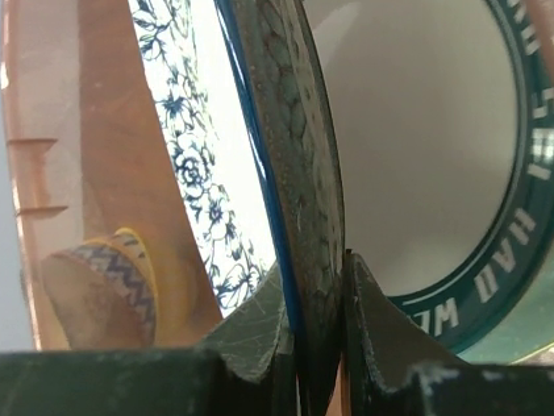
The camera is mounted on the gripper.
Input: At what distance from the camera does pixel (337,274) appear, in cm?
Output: 11.3 cm.
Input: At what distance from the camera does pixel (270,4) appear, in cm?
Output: 10.0 cm.
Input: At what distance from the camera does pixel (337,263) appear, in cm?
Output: 11.4 cm.
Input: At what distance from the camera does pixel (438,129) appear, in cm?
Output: 17.5 cm.
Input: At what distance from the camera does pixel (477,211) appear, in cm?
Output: 16.3 cm.
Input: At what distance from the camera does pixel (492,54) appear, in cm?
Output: 15.3 cm.
